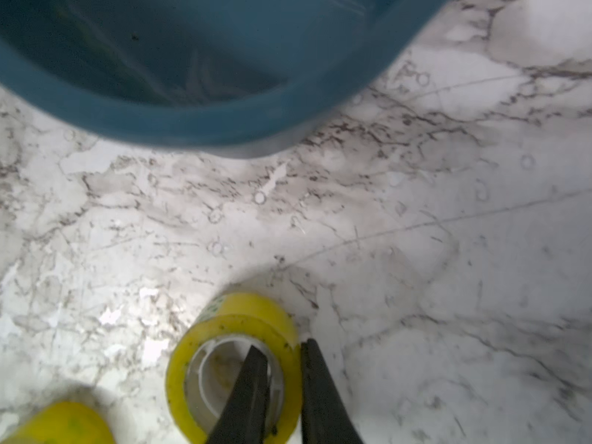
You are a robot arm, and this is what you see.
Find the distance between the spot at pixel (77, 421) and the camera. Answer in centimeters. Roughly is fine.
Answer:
Roughly 10 centimeters from the viewpoint.
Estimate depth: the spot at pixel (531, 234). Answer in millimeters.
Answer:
It's 109 millimeters away.
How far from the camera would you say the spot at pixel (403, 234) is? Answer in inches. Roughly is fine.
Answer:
4 inches or so.
